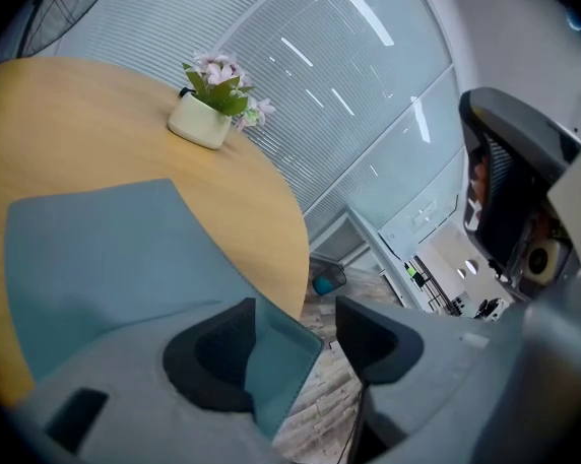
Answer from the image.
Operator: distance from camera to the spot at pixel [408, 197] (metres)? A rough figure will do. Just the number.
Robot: 1.54
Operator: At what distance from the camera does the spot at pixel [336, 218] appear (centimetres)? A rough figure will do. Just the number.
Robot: 145
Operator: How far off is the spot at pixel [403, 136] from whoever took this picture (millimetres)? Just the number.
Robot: 933
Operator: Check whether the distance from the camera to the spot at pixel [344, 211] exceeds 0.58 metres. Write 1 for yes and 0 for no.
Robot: 1
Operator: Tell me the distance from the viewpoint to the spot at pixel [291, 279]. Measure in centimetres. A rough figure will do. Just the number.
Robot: 19
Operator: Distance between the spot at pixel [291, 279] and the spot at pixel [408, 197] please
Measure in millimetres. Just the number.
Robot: 2025
